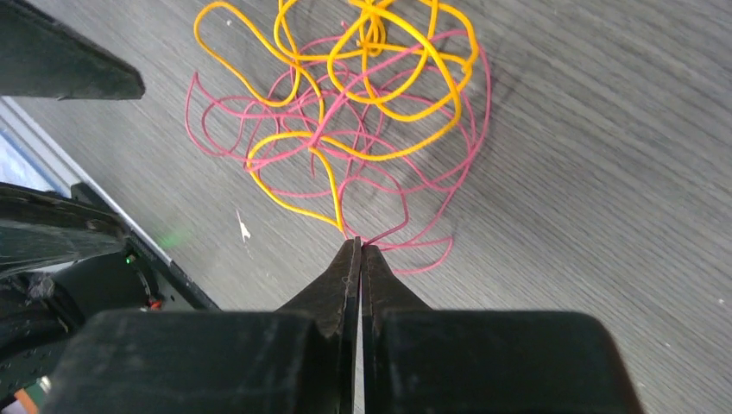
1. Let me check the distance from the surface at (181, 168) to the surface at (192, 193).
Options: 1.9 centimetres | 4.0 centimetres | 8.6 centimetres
1.9 centimetres
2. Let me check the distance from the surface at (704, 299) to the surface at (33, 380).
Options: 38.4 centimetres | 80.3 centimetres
38.4 centimetres
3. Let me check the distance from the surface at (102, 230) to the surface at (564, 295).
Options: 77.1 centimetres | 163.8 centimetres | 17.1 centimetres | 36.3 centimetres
17.1 centimetres
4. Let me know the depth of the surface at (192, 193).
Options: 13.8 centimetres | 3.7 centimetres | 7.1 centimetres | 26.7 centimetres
26.7 centimetres
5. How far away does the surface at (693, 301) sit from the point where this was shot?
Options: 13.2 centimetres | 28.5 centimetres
13.2 centimetres
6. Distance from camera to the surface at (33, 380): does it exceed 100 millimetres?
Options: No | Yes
Yes
